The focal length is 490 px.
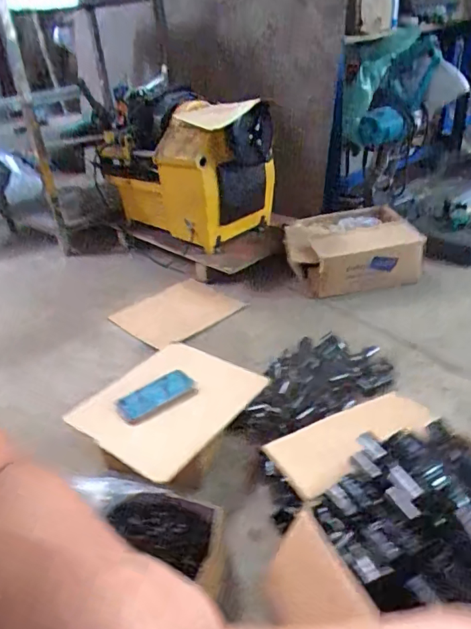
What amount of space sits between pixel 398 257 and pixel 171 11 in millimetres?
1384

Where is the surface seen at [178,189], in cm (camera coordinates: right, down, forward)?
(-18.7, -40.6, 161.1)

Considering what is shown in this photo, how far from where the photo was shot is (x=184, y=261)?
165.6 cm

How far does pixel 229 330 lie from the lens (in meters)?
1.34

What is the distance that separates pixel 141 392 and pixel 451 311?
89.4 centimetres

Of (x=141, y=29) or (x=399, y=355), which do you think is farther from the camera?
(x=141, y=29)

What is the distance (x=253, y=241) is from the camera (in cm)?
160.1

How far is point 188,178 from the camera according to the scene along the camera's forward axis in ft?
5.05

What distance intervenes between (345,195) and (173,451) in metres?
1.30

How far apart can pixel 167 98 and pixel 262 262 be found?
0.63m

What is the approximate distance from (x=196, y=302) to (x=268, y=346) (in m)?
0.31

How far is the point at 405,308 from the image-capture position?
4.637 feet

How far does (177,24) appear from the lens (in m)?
1.92

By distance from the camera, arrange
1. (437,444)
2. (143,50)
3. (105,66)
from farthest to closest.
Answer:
(105,66) → (143,50) → (437,444)

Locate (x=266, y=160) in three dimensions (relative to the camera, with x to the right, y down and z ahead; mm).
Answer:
(92, -455, 1460)

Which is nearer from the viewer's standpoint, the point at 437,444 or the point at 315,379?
the point at 437,444

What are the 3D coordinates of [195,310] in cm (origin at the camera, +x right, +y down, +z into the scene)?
(-11.6, -1.3, 143.6)

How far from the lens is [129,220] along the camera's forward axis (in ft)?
5.98

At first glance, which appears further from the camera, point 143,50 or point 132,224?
point 143,50

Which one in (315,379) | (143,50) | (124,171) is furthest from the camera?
(143,50)

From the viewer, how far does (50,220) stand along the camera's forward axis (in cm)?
197.7

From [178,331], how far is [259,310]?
0.799ft

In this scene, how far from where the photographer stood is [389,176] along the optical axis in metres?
1.85
